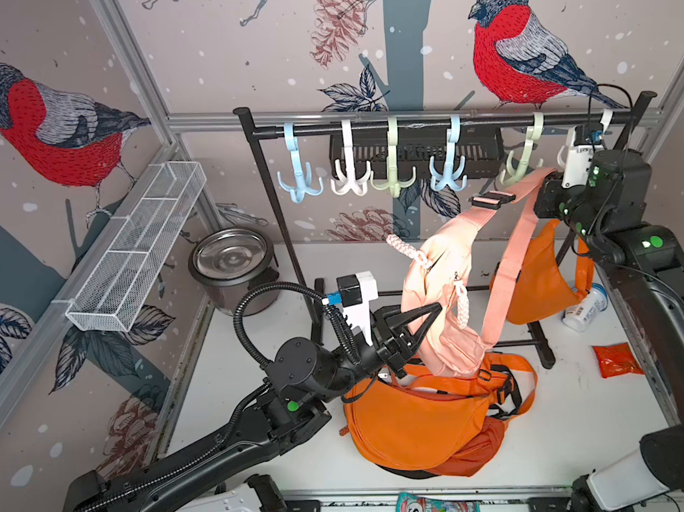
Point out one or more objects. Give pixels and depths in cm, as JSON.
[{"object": "red snack packet", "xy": [614, 359], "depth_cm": 94.5}]
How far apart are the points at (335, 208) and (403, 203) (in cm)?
20.6
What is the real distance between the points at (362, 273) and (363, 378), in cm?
14.4
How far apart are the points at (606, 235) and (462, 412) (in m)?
0.474
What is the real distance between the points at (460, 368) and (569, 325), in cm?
56.2
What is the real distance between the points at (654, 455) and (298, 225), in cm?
105.0
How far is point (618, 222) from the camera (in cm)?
50.0
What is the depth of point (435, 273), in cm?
50.8
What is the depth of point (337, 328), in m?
0.485
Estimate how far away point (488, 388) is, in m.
0.885
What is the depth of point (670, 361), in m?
0.450
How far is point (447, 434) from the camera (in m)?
0.778
